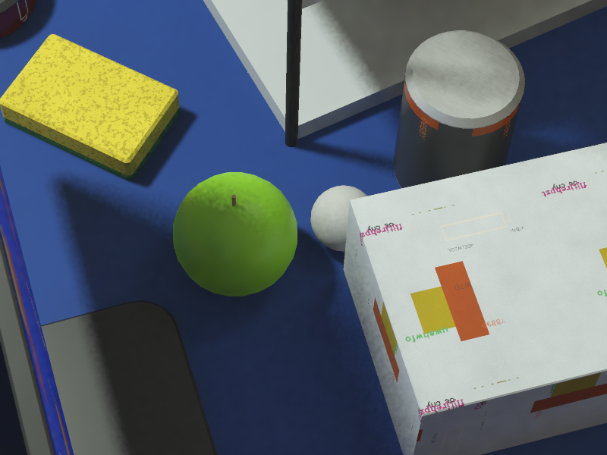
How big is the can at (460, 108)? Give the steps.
Actual size ≈ 9.3 cm
Endpoints: (451, 176), (471, 31)
Size in pixels = √((471 - 451)² + (176 - 31)²) = 146 px
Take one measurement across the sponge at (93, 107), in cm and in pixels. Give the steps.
Actual size ≈ 10.6 cm
Endpoints: (20, 72), (160, 139)
Size in pixels = √((160 - 20)² + (139 - 72)²) = 155 px
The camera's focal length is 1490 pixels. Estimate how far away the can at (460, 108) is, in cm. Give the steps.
Distance = focal length · actual size / size in pixels = 1490 · 9.3 / 146 = 94.9 cm
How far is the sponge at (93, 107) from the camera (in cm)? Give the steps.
Distance = focal length · actual size / size in pixels = 1490 · 10.6 / 155 = 101.9 cm
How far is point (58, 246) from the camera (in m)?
0.97
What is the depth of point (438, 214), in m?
0.89
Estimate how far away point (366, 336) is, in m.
0.94
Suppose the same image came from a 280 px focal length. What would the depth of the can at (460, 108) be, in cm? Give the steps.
Distance = focal length · actual size / size in pixels = 280 · 9.3 / 146 = 17.8 cm
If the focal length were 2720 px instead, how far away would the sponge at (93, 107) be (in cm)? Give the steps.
Distance = focal length · actual size / size in pixels = 2720 · 10.6 / 155 = 186.0 cm
